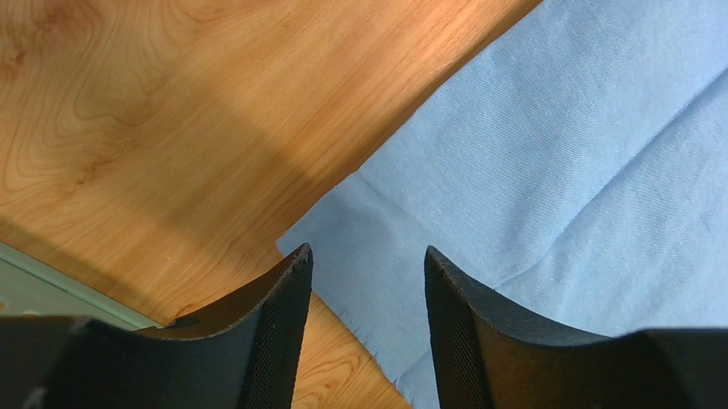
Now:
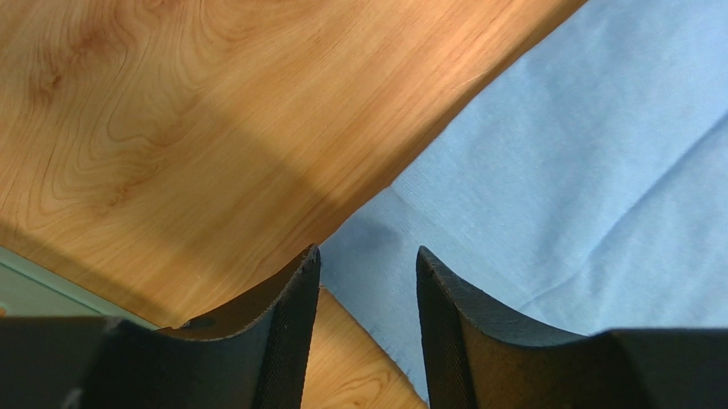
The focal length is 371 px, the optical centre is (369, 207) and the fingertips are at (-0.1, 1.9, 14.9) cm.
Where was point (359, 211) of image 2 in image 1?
[327, 196]
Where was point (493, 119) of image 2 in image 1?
[459, 107]
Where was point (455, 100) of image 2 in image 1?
[423, 87]
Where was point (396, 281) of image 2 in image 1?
[365, 265]
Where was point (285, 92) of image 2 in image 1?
[254, 75]
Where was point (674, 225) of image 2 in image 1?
[633, 216]
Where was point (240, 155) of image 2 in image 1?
[210, 137]
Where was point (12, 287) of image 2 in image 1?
out of view
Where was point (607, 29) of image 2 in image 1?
[568, 22]
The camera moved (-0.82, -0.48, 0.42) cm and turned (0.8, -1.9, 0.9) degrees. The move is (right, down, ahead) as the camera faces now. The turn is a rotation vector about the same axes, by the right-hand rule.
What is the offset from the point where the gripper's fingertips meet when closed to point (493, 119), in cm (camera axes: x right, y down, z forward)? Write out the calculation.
In image 1: (459, 107)
Lens distortion: small
Without the rotation = (459, 107) rotated by (-0.8, 1.9, -0.9) degrees = (470, 110)
Parallax in x = 470 - 493 = -23 px
Pixels from centre = 470 - 369 = 101 px
Depth = (focal length · move right - pixels from centre · move ahead) / parallax = (371 · (-0.82) - 101 · 0.42) / (-23) = (-304.22 - 42.42) / (-23) = -346.64 / (-23) = 15.1 cm
Right of the camera = (x - centre x) · depth / focal length = (493 - 369) · 15.1 / 371 = 5.0 cm
Down from the camera = (y - centre y) · depth / focal length = (119 - 207) · 15.1 / 371 = -3.6 cm
Offset = (right, down, depth) - fingertips = (5.0, -3.6, 15.1) - (-0.1, 1.9, 14.9) = (5.1, -5.5, 0.2) cm
Between the fingers? no
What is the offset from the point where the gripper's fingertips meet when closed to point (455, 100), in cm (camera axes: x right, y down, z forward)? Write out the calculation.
In image 1: (423, 87)
Lens distortion: small
Without the rotation = (423, 87) rotated by (-0.8, 1.9, -0.9) degrees = (434, 91)
Parallax in x = 434 - 455 = -21 px
Pixels from centre = 434 - 369 = 65 px
Depth = (focal length · move right - pixels from centre · move ahead) / parallax = (371 · (-0.82) - 65 · 0.42) / (-21) = (-304.22 - 27.3) / (-21) = -331.52 / (-21) = 15.8 cm
Right of the camera = (x - centre x) · depth / focal length = (455 - 369) · 15.8 / 371 = 3.7 cm
Down from the camera = (y - centre y) · depth / focal length = (100 - 207) · 15.8 / 371 = -4.6 cm
Offset = (right, down, depth) - fingertips = (3.7, -4.6, 15.8) - (-0.1, 1.9, 14.9) = (3.8, -6.5, 0.9) cm
Between the fingers? no
